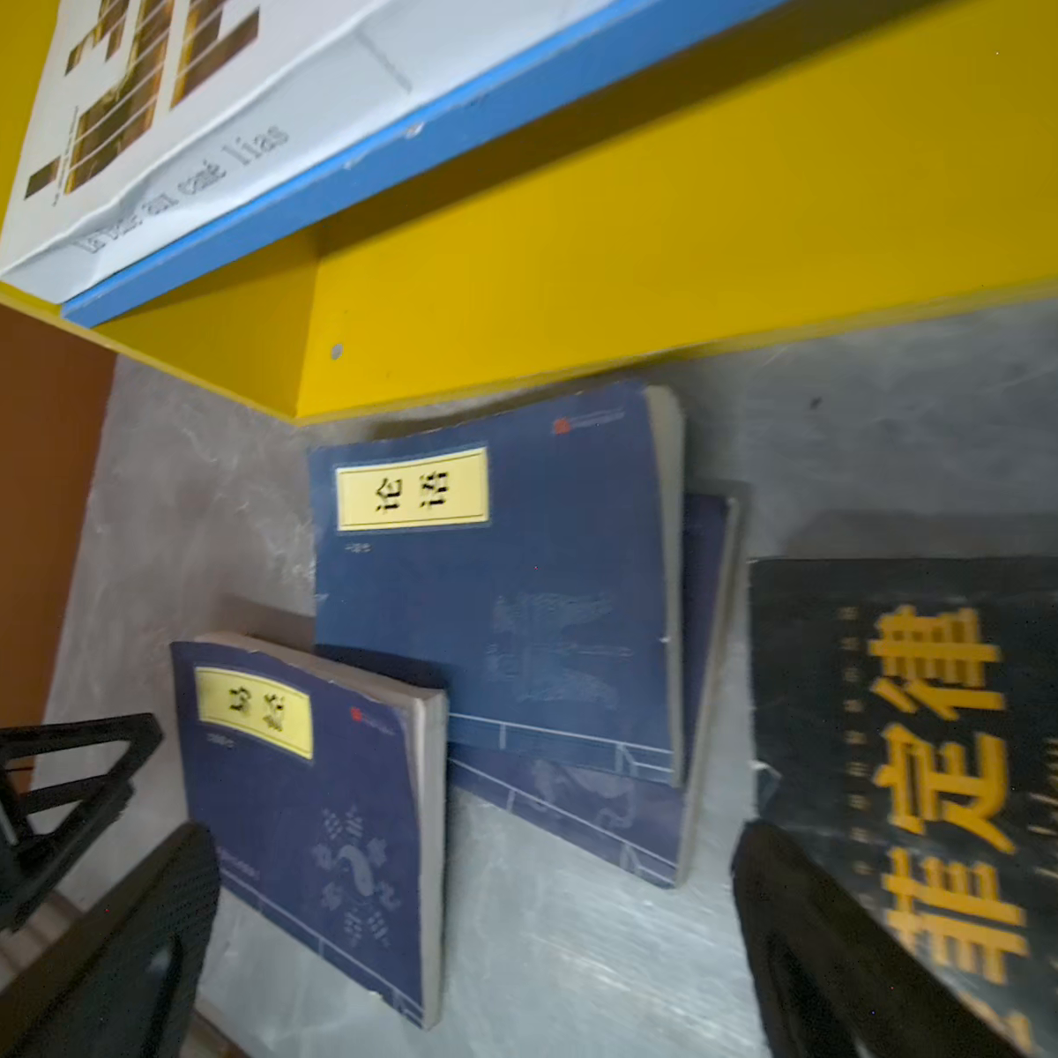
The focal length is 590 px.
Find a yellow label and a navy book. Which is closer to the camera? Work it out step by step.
Yellow label: pixel (435, 490), depth ≈ 27.8 cm
Navy book: pixel (501, 526), depth ≈ 25.2 cm
Depths: 25.2 < 27.8
Closer to the camera: navy book
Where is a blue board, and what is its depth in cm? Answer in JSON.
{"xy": [624, 38], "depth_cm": 11.8}
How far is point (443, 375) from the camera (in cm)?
30.7
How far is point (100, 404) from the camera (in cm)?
60.2
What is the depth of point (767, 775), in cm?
17.7
